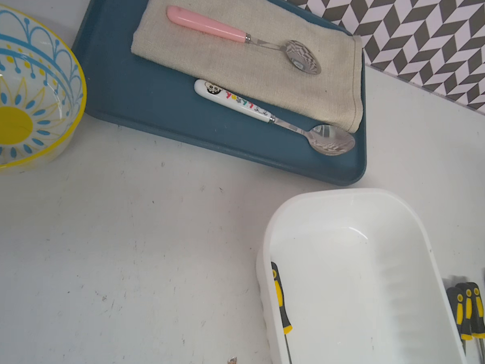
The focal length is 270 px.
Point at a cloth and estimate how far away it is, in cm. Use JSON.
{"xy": [255, 72], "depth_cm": 32.2}
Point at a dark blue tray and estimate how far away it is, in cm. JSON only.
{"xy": [145, 97], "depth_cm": 28.2}
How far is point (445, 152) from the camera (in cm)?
43.2
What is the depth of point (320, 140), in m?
0.33
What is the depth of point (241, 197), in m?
0.29
